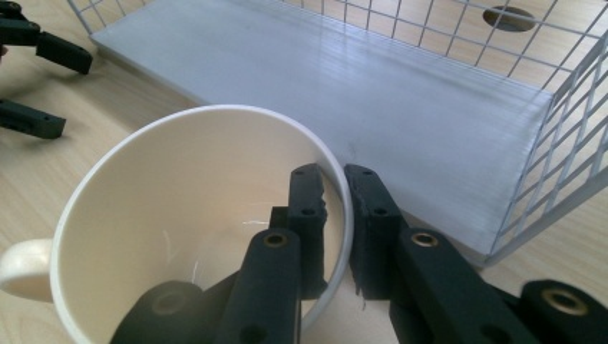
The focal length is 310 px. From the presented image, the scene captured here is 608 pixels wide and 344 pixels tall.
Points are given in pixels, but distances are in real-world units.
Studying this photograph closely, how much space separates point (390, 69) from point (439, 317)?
0.777 ft

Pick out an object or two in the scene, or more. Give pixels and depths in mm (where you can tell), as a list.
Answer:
- wall [336,215]
- mug [187,230]: 167 mm

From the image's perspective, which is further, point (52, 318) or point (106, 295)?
point (52, 318)

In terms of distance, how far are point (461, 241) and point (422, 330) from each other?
123 mm

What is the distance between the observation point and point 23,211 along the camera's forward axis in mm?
212

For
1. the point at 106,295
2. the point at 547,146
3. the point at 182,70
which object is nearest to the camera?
the point at 106,295

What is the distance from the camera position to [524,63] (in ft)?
0.908

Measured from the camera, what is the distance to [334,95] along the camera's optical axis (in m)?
0.241

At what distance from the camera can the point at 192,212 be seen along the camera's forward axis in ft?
0.545

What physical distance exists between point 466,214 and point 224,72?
0.697 feet

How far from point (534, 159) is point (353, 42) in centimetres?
17.1

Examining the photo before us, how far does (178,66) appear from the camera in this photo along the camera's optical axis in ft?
0.892

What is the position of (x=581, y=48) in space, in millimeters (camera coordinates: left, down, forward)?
(-259, -115, 289)

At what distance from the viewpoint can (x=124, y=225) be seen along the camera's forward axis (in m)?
0.117

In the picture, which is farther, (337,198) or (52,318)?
(52,318)

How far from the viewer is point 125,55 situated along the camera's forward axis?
0.286m

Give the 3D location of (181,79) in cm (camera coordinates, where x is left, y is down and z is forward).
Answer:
(10.3, -7.8, 26.1)

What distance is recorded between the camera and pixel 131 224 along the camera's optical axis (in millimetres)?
122
